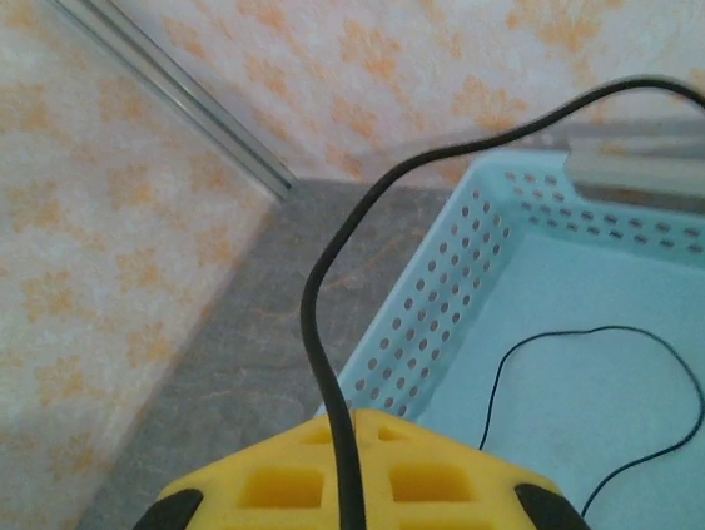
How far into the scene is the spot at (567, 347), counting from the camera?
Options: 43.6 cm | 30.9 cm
30.9 cm
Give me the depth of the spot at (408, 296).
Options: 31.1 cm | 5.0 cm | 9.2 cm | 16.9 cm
31.1 cm
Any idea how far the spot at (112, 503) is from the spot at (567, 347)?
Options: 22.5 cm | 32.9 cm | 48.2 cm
48.2 cm
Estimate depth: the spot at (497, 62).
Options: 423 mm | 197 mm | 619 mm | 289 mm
289 mm
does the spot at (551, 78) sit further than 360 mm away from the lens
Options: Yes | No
No
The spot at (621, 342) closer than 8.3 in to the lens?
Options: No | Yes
No
